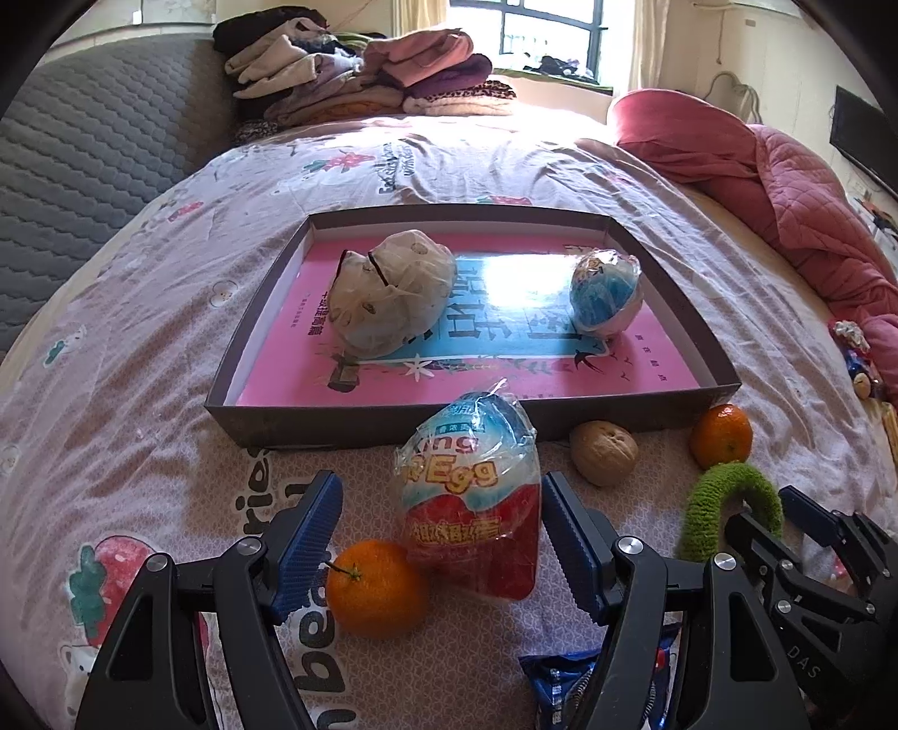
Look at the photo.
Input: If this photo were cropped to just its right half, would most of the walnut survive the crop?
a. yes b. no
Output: a. yes
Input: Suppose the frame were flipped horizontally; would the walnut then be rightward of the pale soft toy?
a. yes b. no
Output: b. no
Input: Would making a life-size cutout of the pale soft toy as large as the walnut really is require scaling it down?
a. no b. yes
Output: b. yes
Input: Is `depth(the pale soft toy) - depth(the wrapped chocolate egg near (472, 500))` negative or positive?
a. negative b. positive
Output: b. positive
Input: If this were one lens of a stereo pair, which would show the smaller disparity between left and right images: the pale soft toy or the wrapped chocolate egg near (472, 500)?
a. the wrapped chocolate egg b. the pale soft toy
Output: b. the pale soft toy
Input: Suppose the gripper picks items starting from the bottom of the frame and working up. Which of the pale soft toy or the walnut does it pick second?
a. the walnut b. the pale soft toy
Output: b. the pale soft toy
